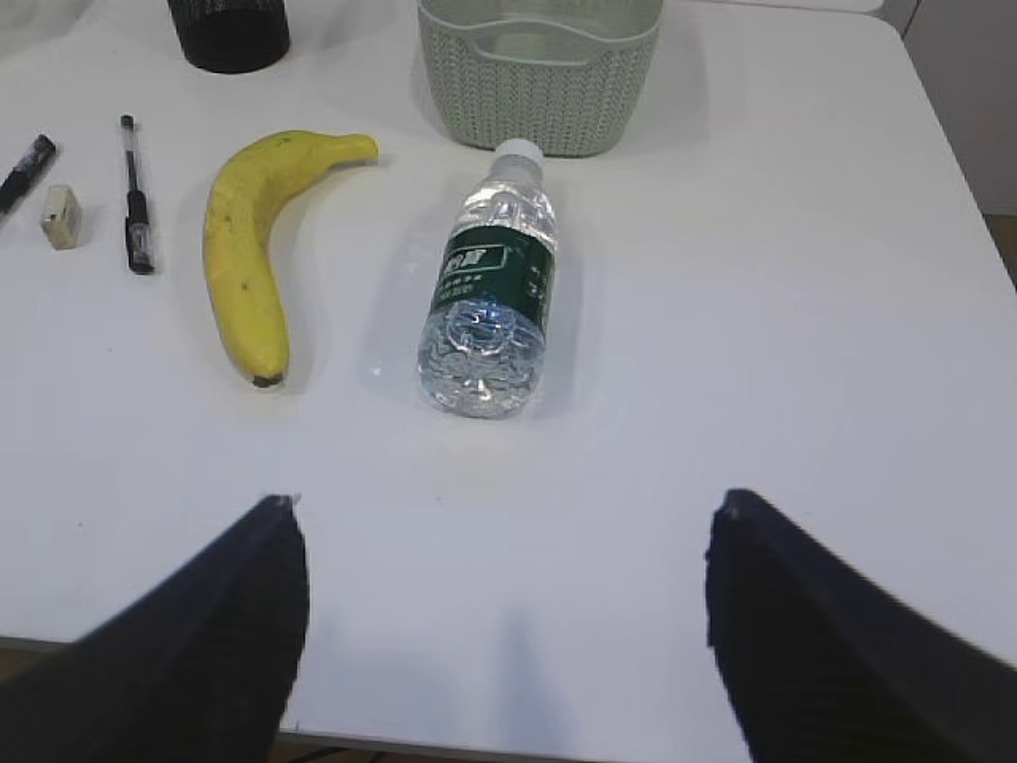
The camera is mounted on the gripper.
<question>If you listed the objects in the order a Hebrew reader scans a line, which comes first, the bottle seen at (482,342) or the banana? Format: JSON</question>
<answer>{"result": "the bottle"}</answer>
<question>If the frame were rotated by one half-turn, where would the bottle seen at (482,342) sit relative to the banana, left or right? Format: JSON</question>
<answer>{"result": "left"}</answer>
